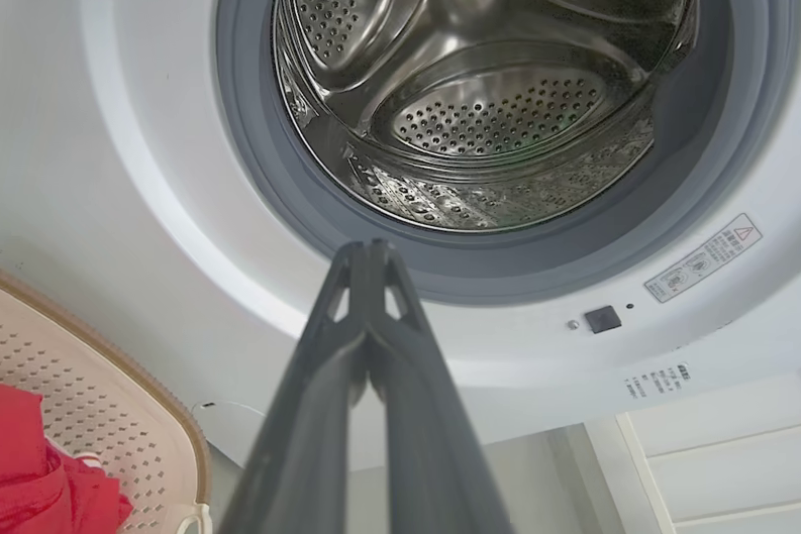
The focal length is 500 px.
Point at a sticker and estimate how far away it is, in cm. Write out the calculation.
Position in the image: (732, 241)
Endpoints: (654, 296), (753, 224)
Size in the image = sqrt((753 - 654)^2 + (296 - 224)^2) = 122 px
Physical size: about 8.1 cm
Depth = focal length * physical size / size in the image = 500 * 8.1 / 122 = 33.2 cm
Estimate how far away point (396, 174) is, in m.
0.74
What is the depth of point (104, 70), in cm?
33.2
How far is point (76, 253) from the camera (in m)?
0.43
